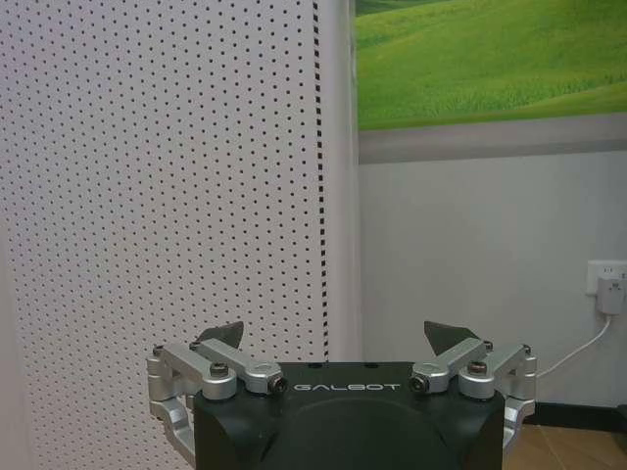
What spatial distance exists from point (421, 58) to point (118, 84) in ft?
2.317

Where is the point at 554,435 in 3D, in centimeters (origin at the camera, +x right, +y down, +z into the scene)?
(61.3, 49.5, 97.2)

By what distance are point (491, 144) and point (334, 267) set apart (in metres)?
0.633

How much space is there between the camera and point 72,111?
1.823 feet

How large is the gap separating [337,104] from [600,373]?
3.112 ft

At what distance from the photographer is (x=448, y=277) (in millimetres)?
993

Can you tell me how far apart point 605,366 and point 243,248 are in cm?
96.3

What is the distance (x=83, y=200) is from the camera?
57.4 cm

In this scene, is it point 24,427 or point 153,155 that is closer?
point 153,155

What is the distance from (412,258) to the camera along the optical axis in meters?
1.006

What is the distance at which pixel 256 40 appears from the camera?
1.589ft

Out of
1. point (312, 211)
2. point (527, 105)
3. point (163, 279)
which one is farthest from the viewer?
point (527, 105)

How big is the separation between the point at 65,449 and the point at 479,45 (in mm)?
1180

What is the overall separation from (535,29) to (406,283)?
0.668 metres

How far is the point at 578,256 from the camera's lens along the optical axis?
0.921 meters

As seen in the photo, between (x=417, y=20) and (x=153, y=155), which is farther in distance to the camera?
(x=417, y=20)

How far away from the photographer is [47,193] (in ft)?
1.926

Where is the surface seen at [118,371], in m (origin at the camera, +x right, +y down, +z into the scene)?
(-0.306, 0.206, 0.604)

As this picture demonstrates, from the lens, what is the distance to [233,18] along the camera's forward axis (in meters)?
0.488

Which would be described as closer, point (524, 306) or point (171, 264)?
point (171, 264)

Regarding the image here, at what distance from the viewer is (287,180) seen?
49.7cm

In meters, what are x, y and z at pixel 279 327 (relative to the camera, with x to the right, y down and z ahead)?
(-0.045, 0.118, 0.525)

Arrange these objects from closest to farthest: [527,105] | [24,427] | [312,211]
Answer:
[312,211] < [24,427] < [527,105]
